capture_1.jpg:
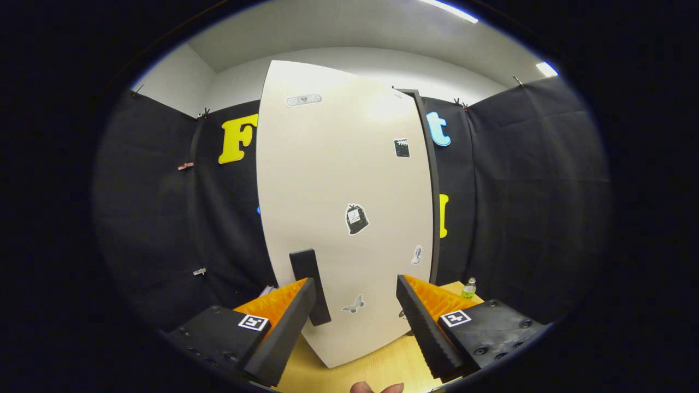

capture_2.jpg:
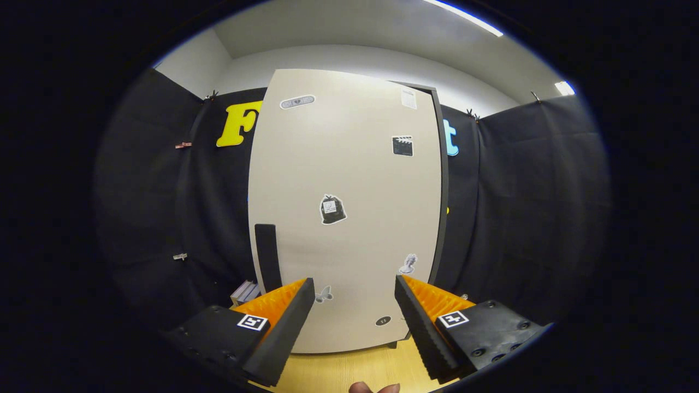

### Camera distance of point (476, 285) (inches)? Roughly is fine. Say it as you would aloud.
Thirty-four inches.

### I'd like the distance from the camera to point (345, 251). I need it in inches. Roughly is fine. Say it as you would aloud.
Twelve inches.

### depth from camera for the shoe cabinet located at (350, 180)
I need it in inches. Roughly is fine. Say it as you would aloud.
Twelve inches.

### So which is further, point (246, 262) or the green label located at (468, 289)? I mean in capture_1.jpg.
Point (246, 262).

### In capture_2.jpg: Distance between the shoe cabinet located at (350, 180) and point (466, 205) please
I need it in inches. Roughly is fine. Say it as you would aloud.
Thirty-seven inches.

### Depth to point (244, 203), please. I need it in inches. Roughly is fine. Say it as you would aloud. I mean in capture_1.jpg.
Thirty-one inches.

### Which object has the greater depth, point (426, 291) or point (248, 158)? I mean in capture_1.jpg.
Point (248, 158).

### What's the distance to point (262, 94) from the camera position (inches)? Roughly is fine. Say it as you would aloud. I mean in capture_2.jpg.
Twenty-nine inches.

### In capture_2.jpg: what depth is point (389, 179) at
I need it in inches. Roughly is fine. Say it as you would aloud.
Twelve inches.

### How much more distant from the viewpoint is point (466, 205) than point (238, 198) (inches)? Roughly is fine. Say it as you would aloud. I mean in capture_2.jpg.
Eight inches.

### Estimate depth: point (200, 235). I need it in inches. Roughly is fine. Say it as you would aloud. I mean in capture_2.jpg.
Twenty-five inches.

